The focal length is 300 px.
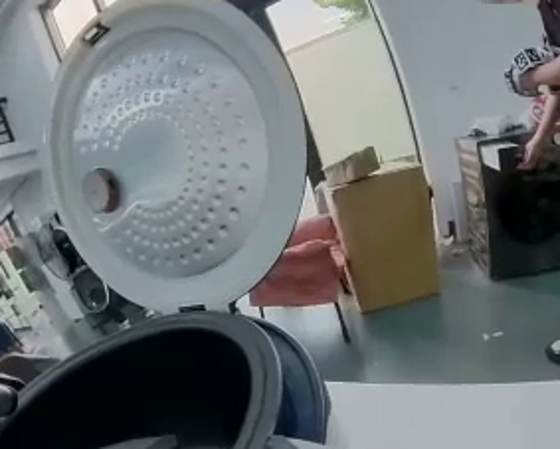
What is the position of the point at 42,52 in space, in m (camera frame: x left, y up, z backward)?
(3.035, 2.555, -3.199)

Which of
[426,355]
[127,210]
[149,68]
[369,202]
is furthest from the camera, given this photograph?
[369,202]

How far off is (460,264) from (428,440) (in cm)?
214.6

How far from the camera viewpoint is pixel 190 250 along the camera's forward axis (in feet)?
0.790

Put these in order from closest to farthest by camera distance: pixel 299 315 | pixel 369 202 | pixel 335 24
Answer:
pixel 369 202 → pixel 299 315 → pixel 335 24

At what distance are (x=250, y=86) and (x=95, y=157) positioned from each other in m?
0.163

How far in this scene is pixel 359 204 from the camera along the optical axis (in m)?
1.692

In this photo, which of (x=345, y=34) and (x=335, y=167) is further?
(x=345, y=34)

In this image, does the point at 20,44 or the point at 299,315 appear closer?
the point at 299,315

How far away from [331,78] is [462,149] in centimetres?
137.2

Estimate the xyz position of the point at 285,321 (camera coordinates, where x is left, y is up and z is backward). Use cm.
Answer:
(-5.4, -66.8, -202.3)

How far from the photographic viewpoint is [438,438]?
265mm

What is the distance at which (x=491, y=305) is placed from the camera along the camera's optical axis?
1538mm

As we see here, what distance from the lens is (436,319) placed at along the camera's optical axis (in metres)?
1.585

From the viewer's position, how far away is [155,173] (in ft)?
0.783

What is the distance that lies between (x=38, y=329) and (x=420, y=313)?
5395mm

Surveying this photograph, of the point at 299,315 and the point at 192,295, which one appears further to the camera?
the point at 299,315

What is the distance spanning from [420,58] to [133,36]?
2.713 metres

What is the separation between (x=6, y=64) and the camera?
339.0 centimetres

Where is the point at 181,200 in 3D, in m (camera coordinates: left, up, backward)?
(0.079, 0.021, -0.236)

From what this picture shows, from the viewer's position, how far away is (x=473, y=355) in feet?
4.076

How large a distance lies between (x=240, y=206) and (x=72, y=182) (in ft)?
0.619

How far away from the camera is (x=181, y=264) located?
0.807 ft
